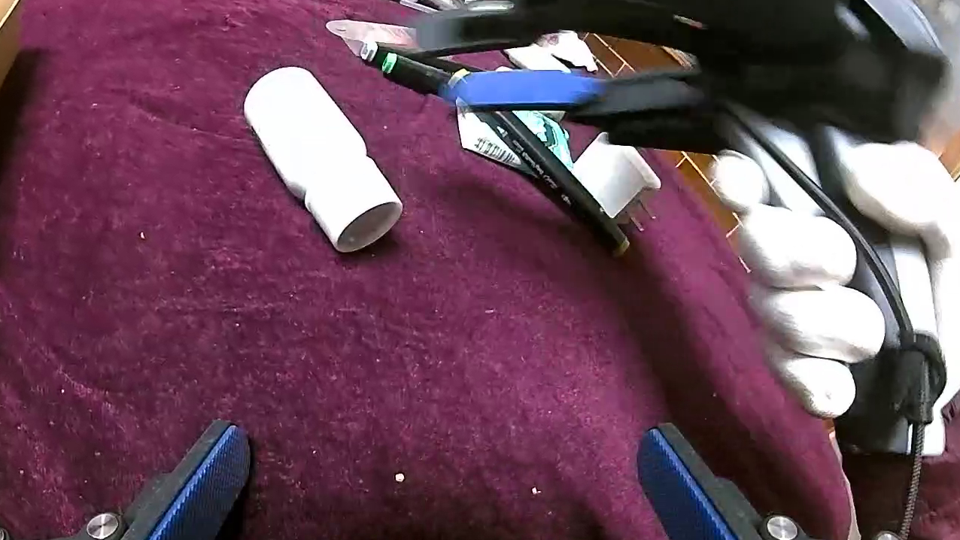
Prompt: If the robot picked up the white plug and set it down at the maroon cloth located at (287, 353), would the object move farther from the camera or closer to the camera?
Response: Closer

Prompt: Does the white bottle need to be pushed right or left to be horizontally centred in the photo?
Response: Right

Prompt: Horizontal direction for moving the white bottle to the white plug? (left/right)
Response: Right

Prompt: in the photo, does the maroon cloth located at (287, 353) have to go down or up to get to the white bottle?
Response: Up

Prompt: Pick the white plug as your reference: is the maroon cloth located at (287, 353) to the left or to the right in the frame?
Response: Left

Prompt: Going by the picture alone, is the maroon cloth located at (287, 353) up or down from the white plug? One word.
Response: Down

Prompt: In camera depth, does carrying the white bottle to the white plug take it farther from the lens or closer to the lens?
Response: Farther

Prompt: Can you confirm whether the white bottle is wider than 70mm? Answer yes or no.
Response: No

